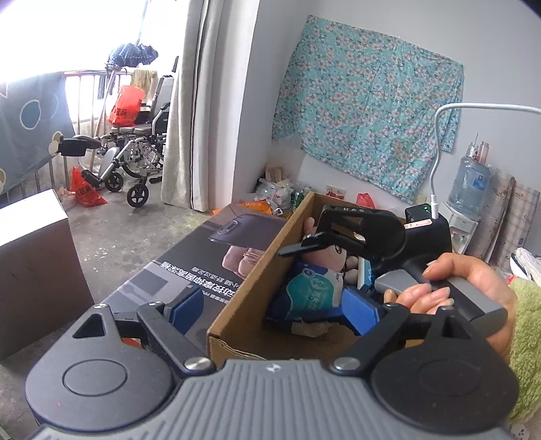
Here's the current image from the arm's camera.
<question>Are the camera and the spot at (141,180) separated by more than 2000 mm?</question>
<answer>no</answer>
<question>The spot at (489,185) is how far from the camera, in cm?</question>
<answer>about 130.5 cm</answer>
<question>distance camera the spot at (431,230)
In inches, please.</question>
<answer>about 8.2 in</answer>
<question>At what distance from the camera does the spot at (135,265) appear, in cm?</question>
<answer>about 109.5 cm</answer>
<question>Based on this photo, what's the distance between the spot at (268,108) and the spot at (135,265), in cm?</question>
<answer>about 140.2 cm</answer>
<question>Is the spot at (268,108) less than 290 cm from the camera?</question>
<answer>yes</answer>
